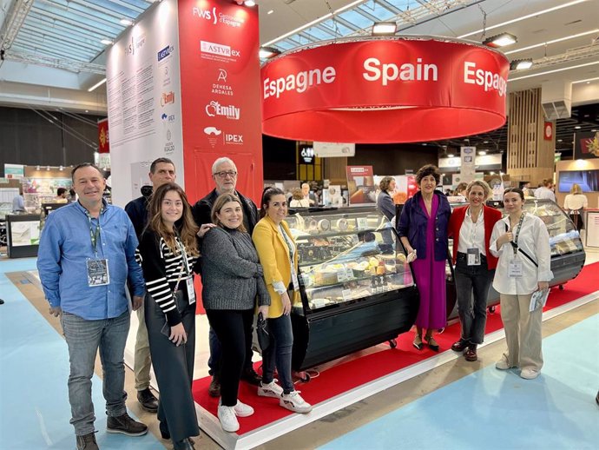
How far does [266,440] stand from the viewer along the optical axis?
239cm

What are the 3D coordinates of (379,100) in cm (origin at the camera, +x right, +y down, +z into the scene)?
(69, -107, 355)

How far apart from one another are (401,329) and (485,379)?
715mm

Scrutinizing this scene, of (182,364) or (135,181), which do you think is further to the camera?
(135,181)

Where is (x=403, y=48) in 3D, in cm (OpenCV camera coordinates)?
(87, -149, 349)

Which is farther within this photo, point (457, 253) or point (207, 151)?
point (207, 151)

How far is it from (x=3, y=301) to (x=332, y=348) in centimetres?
506

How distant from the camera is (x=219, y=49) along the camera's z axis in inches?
191

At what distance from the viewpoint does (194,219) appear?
2.58 m

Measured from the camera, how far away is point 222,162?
2660 mm

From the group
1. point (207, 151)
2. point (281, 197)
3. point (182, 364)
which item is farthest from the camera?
point (207, 151)

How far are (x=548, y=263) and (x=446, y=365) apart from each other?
1118 mm

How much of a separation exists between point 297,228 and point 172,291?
1333 mm

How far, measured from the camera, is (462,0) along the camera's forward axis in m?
7.58

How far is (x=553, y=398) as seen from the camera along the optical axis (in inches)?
112

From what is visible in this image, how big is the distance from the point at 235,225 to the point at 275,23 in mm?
7716

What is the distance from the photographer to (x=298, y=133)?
4.86 metres

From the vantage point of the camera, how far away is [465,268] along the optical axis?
3.43 m

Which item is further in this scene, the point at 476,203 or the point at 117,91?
the point at 117,91

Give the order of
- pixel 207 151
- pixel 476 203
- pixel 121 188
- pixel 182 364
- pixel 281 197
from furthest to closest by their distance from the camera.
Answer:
pixel 121 188
pixel 207 151
pixel 476 203
pixel 281 197
pixel 182 364

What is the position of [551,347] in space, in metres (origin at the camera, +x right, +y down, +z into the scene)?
(2.28, 1.11, 3.74)

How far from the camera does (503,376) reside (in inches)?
125

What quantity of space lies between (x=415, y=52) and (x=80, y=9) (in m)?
7.59
